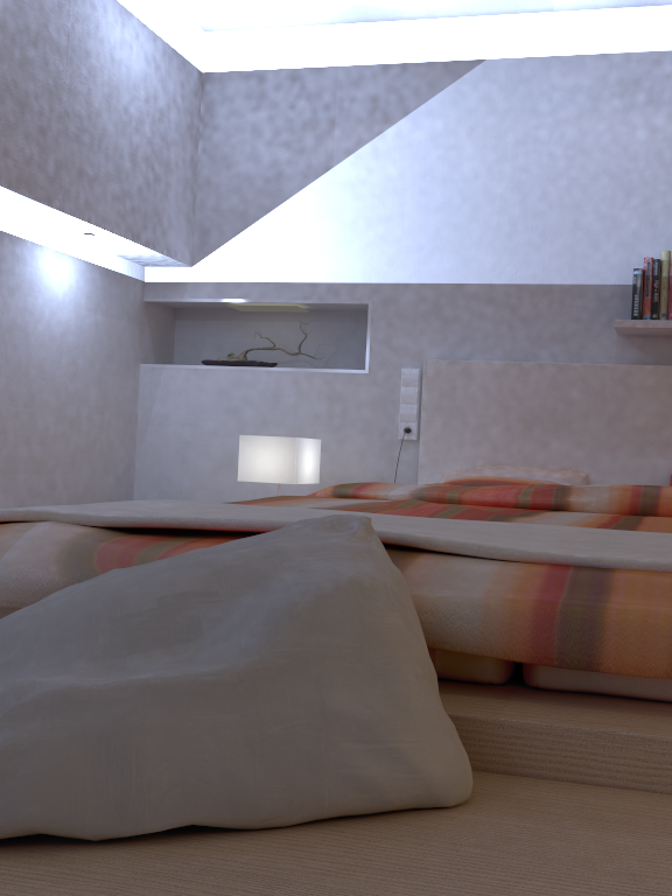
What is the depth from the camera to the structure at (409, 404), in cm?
416.3
